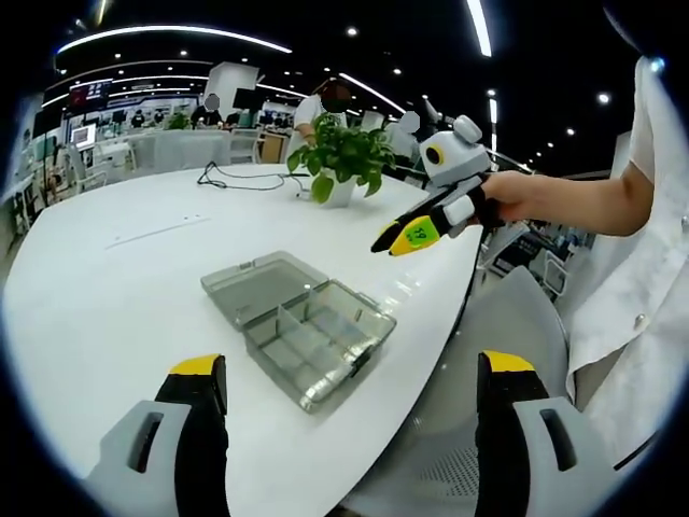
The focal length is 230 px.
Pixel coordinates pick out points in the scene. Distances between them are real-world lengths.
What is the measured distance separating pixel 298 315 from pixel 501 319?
30.7 cm

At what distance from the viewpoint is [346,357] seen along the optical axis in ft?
0.891

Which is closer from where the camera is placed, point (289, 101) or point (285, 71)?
point (285, 71)

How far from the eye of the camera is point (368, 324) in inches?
12.24

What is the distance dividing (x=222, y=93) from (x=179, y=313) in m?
5.777

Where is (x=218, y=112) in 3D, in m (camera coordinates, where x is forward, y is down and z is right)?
(2.792, -2.464, -2.236)

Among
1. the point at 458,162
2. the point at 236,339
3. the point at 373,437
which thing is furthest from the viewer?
the point at 236,339

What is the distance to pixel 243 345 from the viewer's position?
0.243 meters

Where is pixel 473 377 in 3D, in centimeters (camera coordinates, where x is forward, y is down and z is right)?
(23.1, 15.5, 15.9)

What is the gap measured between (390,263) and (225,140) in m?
1.141

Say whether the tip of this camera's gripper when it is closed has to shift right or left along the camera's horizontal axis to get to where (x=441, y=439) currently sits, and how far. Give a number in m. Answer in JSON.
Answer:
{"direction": "right", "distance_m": 0.091}

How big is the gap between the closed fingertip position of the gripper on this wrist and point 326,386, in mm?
104

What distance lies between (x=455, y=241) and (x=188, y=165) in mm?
1333

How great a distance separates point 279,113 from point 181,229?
221.21 inches

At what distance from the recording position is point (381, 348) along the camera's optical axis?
0.300m

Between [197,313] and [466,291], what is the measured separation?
576mm

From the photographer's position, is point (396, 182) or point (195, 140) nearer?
point (195, 140)

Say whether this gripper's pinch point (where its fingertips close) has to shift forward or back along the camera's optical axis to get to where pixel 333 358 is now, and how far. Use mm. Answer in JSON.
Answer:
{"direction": "forward", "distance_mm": 132}

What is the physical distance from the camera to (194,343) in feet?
0.711

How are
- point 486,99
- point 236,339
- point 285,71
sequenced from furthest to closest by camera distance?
1. point 285,71
2. point 486,99
3. point 236,339

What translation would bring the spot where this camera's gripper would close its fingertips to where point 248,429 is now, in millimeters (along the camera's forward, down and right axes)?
(42, 109, -102)

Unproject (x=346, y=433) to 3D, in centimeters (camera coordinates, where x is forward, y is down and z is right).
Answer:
(18.3, 18.2, -0.3)

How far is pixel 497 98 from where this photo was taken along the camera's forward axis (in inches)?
111.51

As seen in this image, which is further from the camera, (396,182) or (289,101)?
(289,101)

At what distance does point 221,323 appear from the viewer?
0.258m

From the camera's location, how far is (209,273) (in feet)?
1.084

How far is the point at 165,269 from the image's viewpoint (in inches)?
11.69
